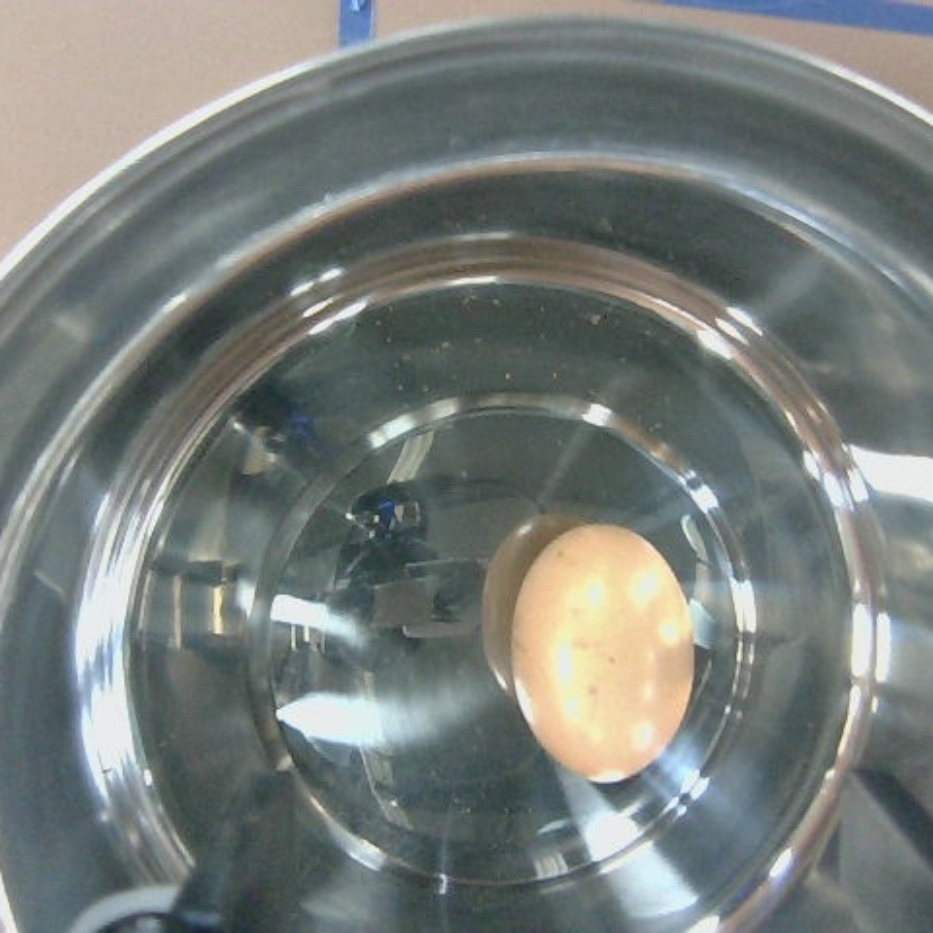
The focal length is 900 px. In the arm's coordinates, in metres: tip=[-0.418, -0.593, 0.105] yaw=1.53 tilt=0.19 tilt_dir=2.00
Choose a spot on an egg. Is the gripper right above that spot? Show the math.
Egg: pixel (601, 650)
Where the gripper would land: (489, 679)
Offset right in the image ≈ 0.020 m
Offset up in the image ≈ 0.016 m
Image right, in the arm's axes = (cos(yaw), sin(yaw)) = (cos(1.53), sin(1.53)) = (0.041, 0.999)
Image up, in the arm's axes = (-sin(yaw), cos(yaw)) = (-0.999, 0.041)
Move = offset right × image right + offset up × image up = 0.020 × (0.041, 0.999) + 0.016 × (-0.999, 0.041) = (-0.015, 0.021) m
Target = tip + move = (-0.418, -0.593) + (-0.015, 0.021) = (-0.433, -0.572) m
Length of the move = √((-0.015)² + 0.021²) = 0.026 m
Lined up (within 0.02 m)? 0.026 ≥ 0.02, so no
